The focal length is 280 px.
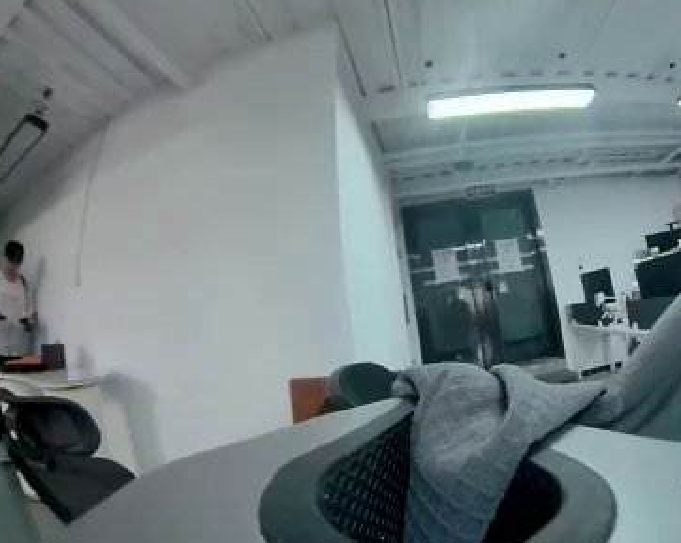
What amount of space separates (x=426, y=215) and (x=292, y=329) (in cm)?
306.7

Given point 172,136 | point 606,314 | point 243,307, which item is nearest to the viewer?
point 243,307

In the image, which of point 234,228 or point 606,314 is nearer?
point 234,228

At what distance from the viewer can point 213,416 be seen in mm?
1245

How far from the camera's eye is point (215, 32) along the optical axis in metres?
1.432

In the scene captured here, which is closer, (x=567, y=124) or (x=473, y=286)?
(x=567, y=124)

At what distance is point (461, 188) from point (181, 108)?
2763mm

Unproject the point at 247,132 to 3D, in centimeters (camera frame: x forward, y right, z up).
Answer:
(140.0, -50.2, 69.4)

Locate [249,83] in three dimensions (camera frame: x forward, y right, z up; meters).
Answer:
(1.474, -0.570, 1.042)

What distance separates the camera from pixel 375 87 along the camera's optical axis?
1.942m

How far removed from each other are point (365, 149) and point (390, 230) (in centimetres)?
76.8

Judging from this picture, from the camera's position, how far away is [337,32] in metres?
1.399

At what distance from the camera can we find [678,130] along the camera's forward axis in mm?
1531

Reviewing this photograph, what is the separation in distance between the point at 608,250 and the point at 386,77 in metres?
3.557

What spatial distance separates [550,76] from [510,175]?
158.7 cm

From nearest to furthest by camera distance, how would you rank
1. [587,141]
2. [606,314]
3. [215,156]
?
1. [215,156]
2. [606,314]
3. [587,141]

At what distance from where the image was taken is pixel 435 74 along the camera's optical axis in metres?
1.752

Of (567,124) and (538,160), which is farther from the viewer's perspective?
(538,160)

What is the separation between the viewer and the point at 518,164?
3.004m

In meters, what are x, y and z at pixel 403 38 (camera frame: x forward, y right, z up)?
(1.475, 0.312, 1.498)

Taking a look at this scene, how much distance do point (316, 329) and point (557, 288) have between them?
3.351 m

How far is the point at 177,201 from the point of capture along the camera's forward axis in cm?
148.6

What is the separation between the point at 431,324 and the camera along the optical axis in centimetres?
351.3
